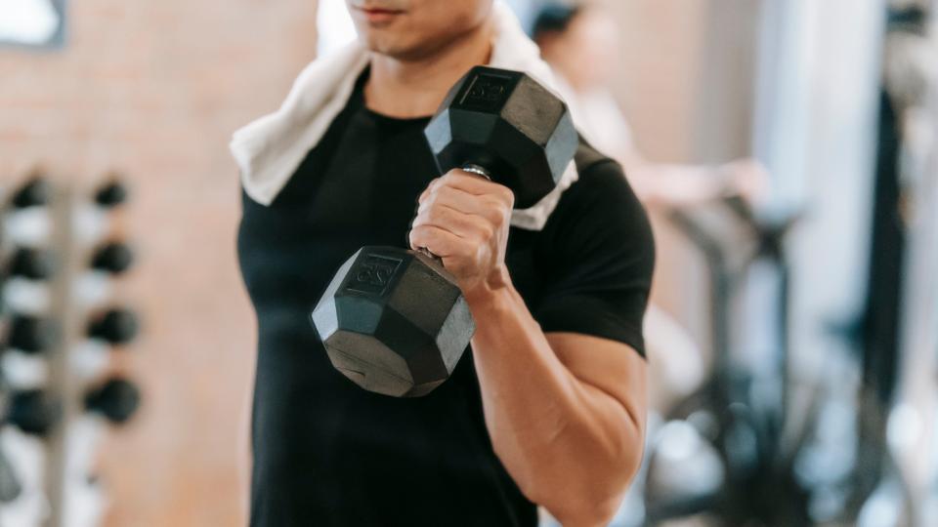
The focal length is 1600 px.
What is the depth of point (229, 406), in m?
1.853
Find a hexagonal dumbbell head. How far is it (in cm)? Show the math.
Location: (394, 321)
Endpoints: (333, 280), (456, 362)
Size in the image = √((456 − 333)² + (362 − 280)²) = 148 px
Real size ≈ 11.8 cm
Depth = focal length × real size / size in the image = 1600 × 11.8 / 148 = 127.6 cm
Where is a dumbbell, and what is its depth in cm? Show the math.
Location: (413, 289)
Endpoints: (358, 383), (533, 81)
Size in the image = √((533 − 358)² + (383 − 81)²) = 349 px
Real size ≈ 28.4 cm
Depth = focal length × real size / size in the image = 1600 × 28.4 / 349 = 130.2 cm
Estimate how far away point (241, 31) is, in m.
1.785
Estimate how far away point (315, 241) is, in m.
1.558
